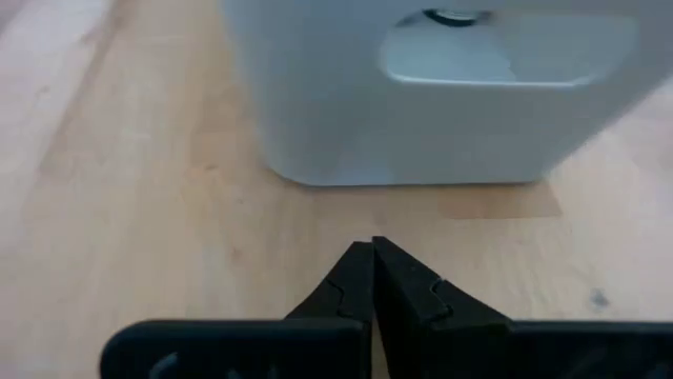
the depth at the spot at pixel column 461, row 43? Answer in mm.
Estimated at 178 mm.

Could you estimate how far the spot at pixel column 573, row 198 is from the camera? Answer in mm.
132 mm or so.

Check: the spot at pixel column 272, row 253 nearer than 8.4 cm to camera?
No.

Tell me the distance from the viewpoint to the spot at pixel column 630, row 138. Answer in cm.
Around 15.5 cm.

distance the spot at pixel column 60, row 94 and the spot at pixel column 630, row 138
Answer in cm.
24.9 cm or so.

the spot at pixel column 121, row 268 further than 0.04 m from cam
Yes.

